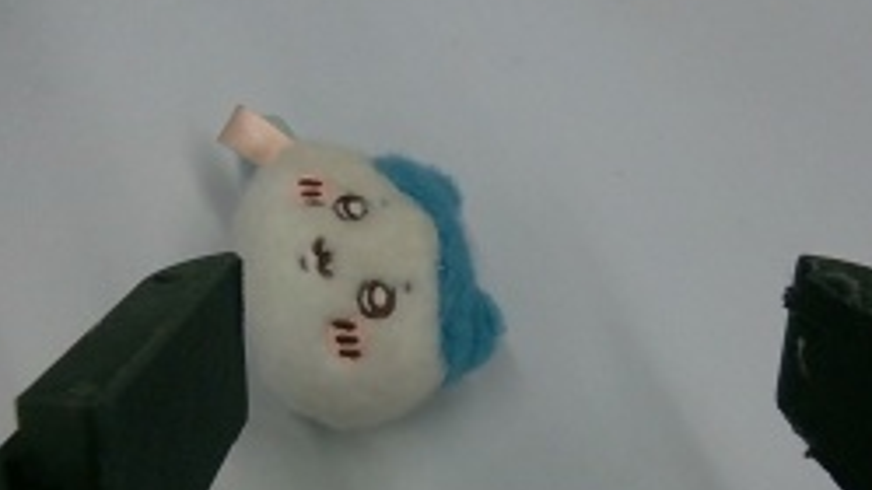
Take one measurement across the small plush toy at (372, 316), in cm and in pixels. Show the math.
Physical size ≈ 5.8 cm
Opposite edges: (352, 152), (385, 416)
Size in the image = √((385 - 352)² + (416 - 152)²) = 266 px
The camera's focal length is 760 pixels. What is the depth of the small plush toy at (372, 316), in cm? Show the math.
Depth = focal length × physical size / size in the image = 760 × 5.8 / 266 = 16.6 cm
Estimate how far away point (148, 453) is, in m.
0.071
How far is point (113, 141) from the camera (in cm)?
18.8
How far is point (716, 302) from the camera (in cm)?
22.0
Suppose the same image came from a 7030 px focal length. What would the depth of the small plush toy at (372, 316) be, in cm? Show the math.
Depth = focal length × physical size / size in the image = 7030 × 5.8 / 266 = 153.3 cm
